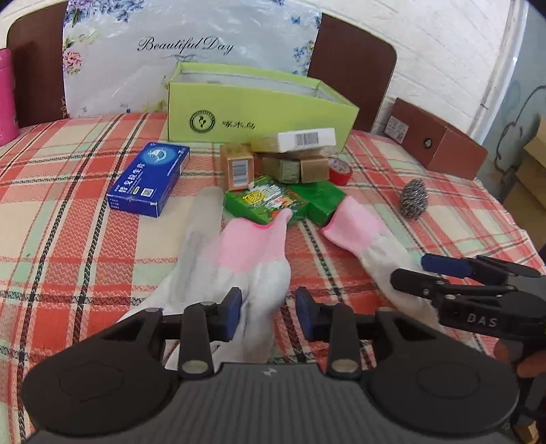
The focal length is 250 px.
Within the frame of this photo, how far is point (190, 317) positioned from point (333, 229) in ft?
0.618

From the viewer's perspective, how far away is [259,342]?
0.145 meters

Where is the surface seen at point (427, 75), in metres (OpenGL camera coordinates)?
(0.434, 0.427, -0.500)

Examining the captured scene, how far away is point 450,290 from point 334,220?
5.32 inches

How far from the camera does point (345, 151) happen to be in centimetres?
42.3

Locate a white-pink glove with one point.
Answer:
(252, 263)

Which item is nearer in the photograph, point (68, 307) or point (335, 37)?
point (68, 307)

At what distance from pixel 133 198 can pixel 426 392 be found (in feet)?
0.794

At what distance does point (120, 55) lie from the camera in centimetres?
31.0

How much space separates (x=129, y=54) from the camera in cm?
31.7

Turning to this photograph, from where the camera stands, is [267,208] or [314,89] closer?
[267,208]

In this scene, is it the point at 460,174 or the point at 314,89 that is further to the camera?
the point at 460,174

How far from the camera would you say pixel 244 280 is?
0.175m

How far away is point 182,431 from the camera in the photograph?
0.037 m

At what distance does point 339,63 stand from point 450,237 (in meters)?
0.399

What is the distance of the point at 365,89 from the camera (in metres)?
0.484

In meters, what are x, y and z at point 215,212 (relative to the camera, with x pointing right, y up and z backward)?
(-0.050, 0.017, -0.232)

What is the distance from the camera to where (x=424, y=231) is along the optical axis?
31.5 centimetres
